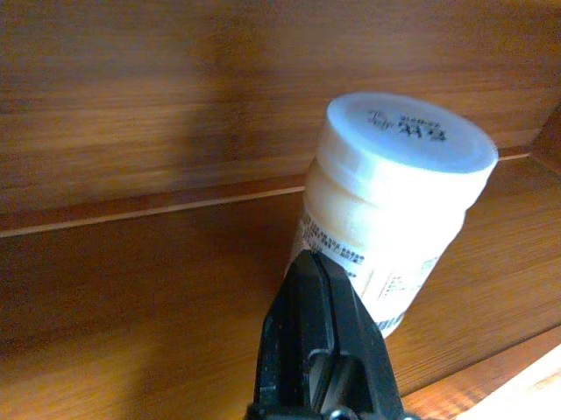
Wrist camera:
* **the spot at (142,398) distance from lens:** 0.119 m
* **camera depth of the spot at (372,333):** 0.075 m
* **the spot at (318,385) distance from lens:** 0.070 m
